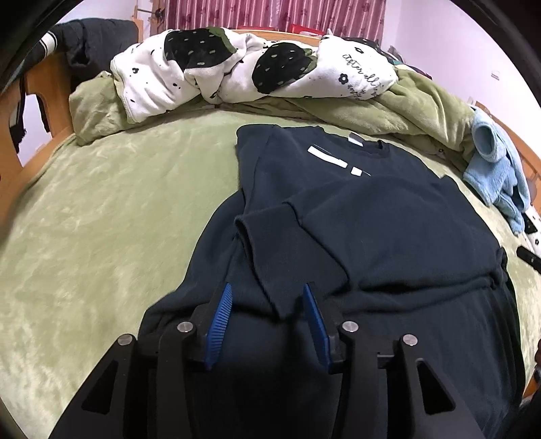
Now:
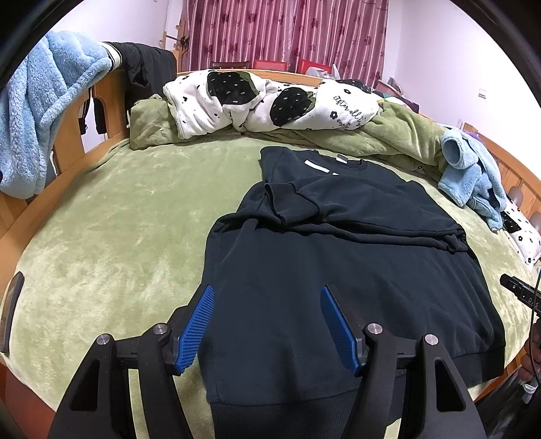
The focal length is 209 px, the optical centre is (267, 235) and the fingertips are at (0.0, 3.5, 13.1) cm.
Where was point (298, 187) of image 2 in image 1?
[303, 213]
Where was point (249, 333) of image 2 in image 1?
out of view
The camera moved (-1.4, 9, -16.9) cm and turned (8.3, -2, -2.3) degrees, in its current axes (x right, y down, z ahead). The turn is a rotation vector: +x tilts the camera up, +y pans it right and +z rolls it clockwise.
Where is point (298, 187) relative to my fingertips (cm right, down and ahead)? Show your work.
Same point in image 1: (303, 213)
Lens distortion: small
With the camera's turn undone = (303, 213) rotated by (-8.3, 2, 2.3) degrees = (311, 245)
Shift in y = 245 − 187 = 58 px
Pixels from centre = 245 − 235 = 10 px
Depth = (focal length × move down − pixels from centre × move ahead) ÷ shift = (209 × 9 − 10 × (-16.9)) ÷ 58 = (1881 − (-169)) ÷ 58 = 2050 ÷ 58 = 35.3 cm
Right of the camera ≈ 5.4 cm
Down from the camera ≈ -8.2 cm
From the fingertips = (right, down, depth) − fingertips = (5.4, -8.2, 35.3) − (0.0, 3.5, 13.1) = (5.4, -11.7, 22.2) cm
Between the fingers? no
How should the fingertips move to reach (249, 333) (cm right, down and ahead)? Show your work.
Same point in image 1: out of view, so can't triangulate
Estimated depth ≈ 17.7 cm
Right of the camera ≈ -1.7 cm
Down from the camera ≈ 9.1 cm
From the fingertips = (right, down, depth) − fingertips = (-1.7, 9.1, 17.7) − (0.0, 3.5, 13.1) = (-1.7, 5.6, 4.6) cm
Between the fingers? no
